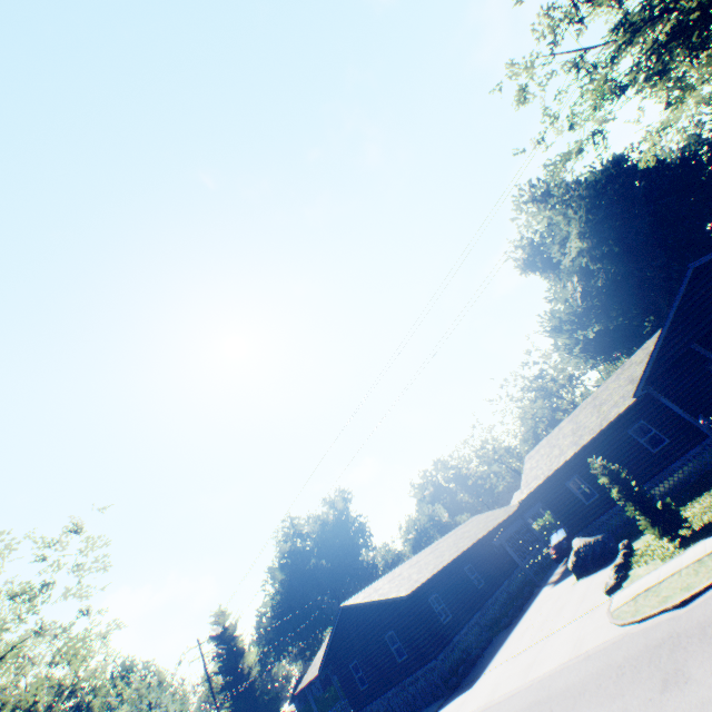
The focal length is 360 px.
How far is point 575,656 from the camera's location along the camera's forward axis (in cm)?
1100

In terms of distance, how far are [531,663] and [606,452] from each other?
1335 cm

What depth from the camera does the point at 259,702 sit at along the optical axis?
59.4m

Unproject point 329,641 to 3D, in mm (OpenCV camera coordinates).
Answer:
(-1954, 21329, 26609)

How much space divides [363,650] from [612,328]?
40.0 m

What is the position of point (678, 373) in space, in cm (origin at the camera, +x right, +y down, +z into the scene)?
(1753, 94, 1938)

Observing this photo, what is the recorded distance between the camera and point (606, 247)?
31.9 metres

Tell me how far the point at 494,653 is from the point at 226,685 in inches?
2614

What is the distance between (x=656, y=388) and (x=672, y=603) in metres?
14.4

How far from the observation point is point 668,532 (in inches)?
522

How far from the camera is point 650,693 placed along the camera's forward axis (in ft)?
23.7

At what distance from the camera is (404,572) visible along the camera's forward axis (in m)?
27.7

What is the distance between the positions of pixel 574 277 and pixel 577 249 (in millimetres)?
2789

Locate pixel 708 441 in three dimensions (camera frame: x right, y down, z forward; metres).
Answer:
(18.25, 4.41, 18.45)

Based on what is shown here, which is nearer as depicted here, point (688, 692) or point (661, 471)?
point (688, 692)

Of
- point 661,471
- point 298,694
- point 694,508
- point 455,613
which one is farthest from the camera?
point 298,694

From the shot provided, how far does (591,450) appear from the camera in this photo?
22.1m

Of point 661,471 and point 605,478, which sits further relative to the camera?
point 661,471

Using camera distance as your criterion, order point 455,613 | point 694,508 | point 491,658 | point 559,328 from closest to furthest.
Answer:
point 694,508 → point 491,658 → point 455,613 → point 559,328

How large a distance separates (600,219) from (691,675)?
120 feet

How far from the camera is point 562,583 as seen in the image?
20297 mm

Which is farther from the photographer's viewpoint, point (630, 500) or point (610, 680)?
point (630, 500)

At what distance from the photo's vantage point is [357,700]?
25.2 metres
